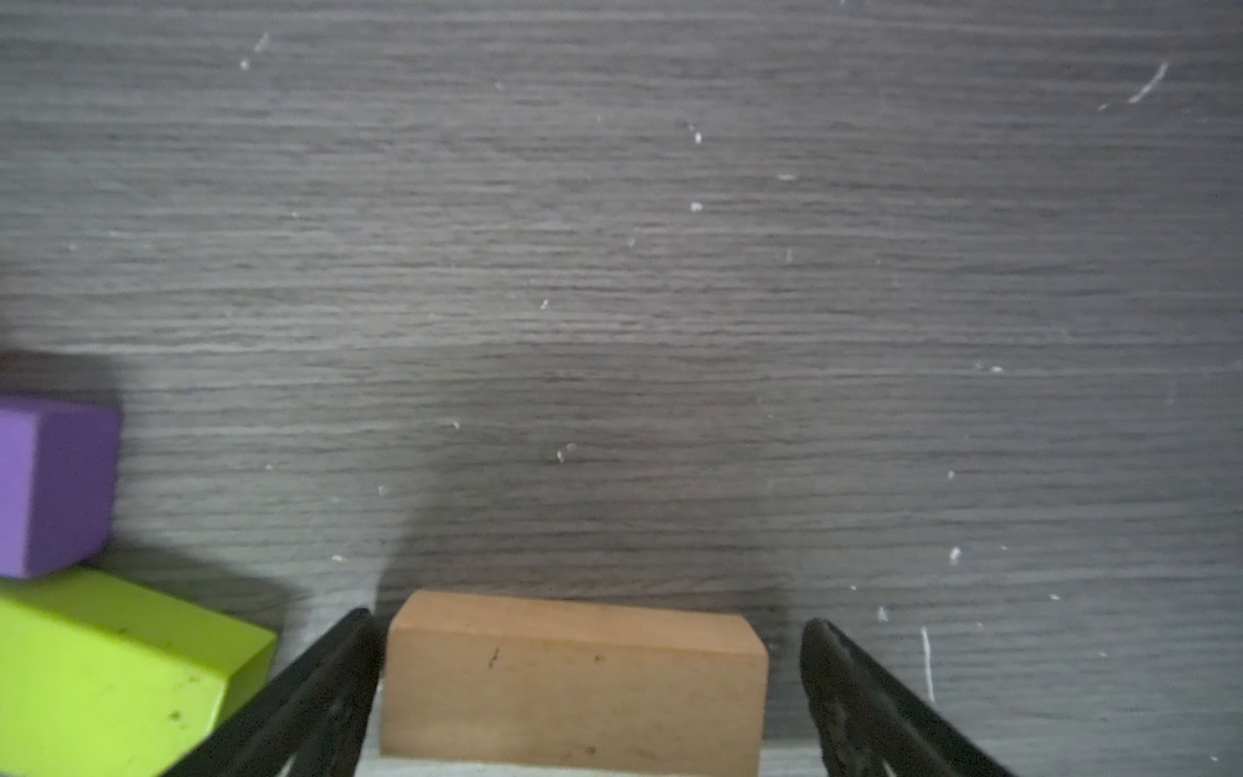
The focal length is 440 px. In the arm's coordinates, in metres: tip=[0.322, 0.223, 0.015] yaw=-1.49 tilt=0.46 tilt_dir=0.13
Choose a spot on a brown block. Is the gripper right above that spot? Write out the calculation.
Brown block: pixel (515, 681)
Spot straight below the gripper: (592, 639)
Gap right in the picture ≈ -0.014 m
Gap up in the picture ≈ -0.002 m
Picture right, in the arm's axes = (cos(yaw), sin(yaw)) = (cos(-1.49), sin(-1.49)) = (0.081, -0.997)
Picture up, in the arm's axes = (-sin(yaw), cos(yaw)) = (0.997, 0.081)
Move = gap right × picture right + gap up × picture up = -0.014 × (0.081, -0.997) + (-0.002) × (0.997, 0.081) = (-0.003, 0.014) m
Goal = tip + move = (0.322, 0.223) + (-0.003, 0.014) = (0.319, 0.237) m
Length of the move = √((-0.003)² + 0.014²) = 0.014 m
Lined up (within 0.02 m)? 0.014 < 0.02, so yes
